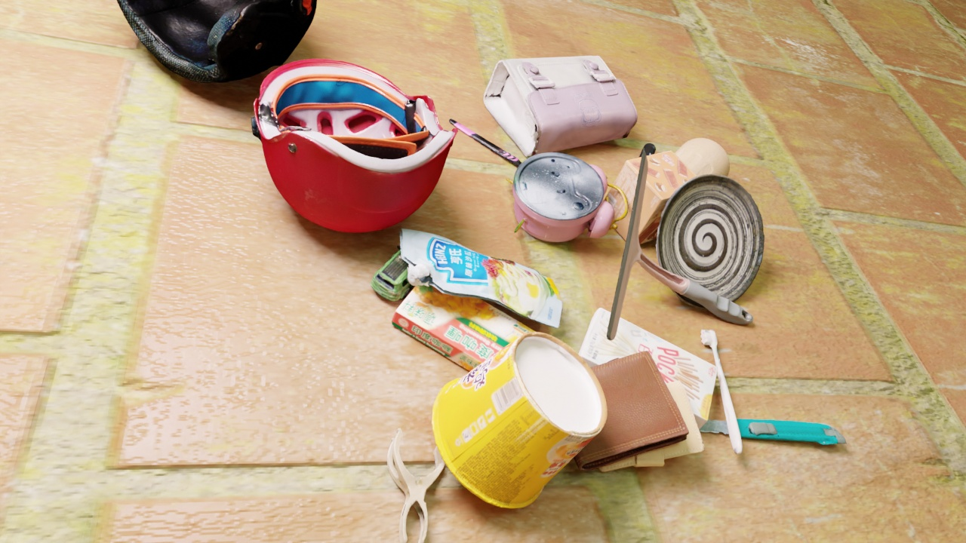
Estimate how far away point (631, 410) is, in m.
0.69
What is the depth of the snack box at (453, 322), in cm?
75.3
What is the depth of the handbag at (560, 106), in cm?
104.4
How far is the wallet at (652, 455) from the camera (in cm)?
72.7
